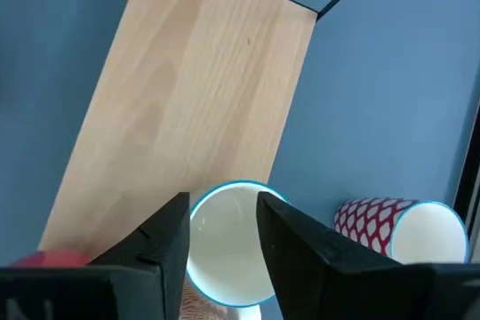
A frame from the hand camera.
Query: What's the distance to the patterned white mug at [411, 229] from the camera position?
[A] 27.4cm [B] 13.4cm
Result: [A]
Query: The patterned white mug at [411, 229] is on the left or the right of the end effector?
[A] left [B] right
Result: [B]
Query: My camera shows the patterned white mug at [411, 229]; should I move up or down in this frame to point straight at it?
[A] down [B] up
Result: [A]
